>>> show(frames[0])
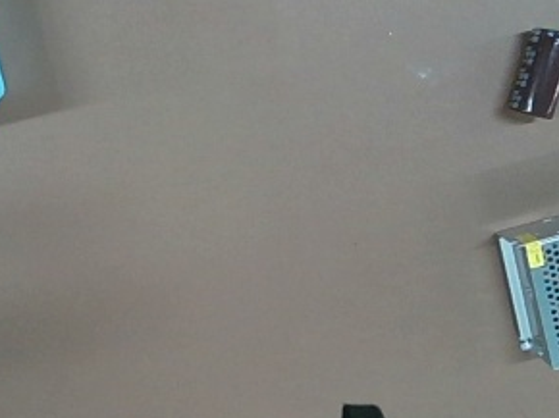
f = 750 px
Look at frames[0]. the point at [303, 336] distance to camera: 594 mm
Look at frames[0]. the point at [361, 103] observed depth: 559 mm
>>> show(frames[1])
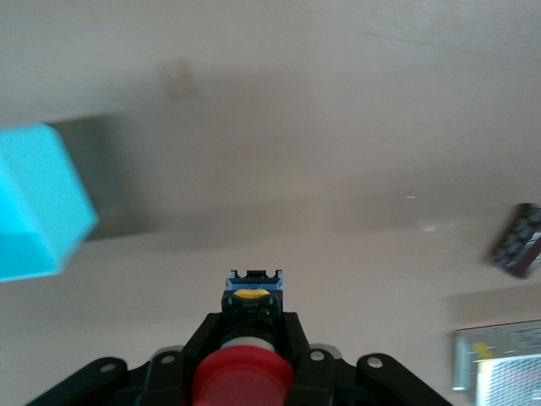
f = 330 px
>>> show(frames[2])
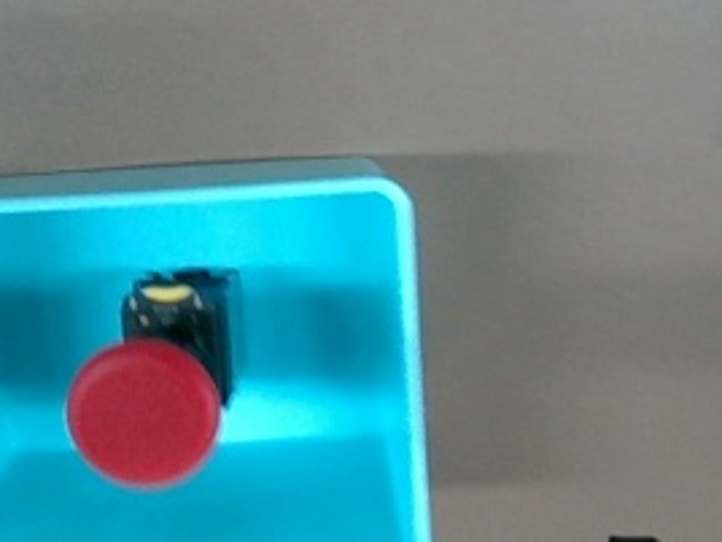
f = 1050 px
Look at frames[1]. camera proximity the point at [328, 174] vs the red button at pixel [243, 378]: the red button at pixel [243, 378]
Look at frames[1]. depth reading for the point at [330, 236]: 305 mm
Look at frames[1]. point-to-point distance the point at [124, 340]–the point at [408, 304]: 317 mm
